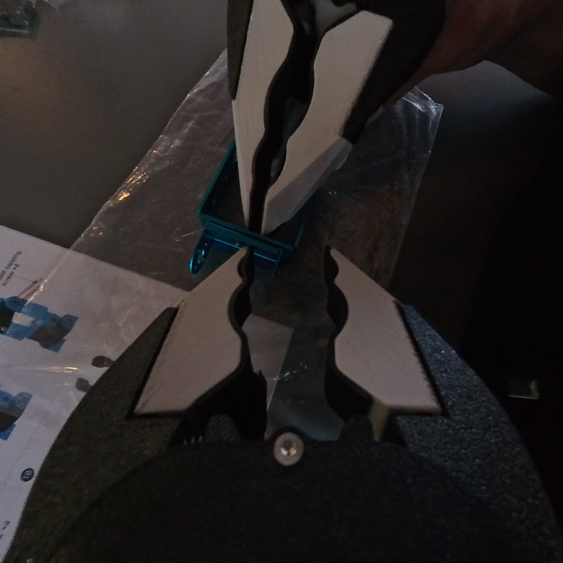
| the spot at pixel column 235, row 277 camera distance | 4.3 in. |
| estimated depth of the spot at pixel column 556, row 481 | 4.7 in. |
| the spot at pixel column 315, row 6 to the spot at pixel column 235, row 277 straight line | 5.1 in. |
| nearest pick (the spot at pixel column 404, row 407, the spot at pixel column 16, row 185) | The spot at pixel column 404, row 407. |
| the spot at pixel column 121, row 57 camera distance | 7.6 in. |
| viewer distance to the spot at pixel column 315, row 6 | 4.7 in. |
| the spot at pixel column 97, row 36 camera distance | 7.7 in. |
